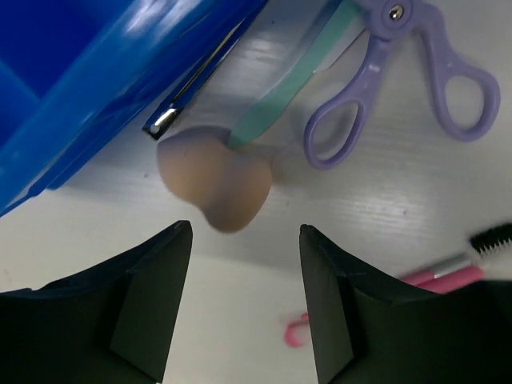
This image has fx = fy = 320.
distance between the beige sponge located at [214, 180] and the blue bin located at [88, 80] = 7.1 cm
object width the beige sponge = 3.3 cm
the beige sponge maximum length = 5.7 cm
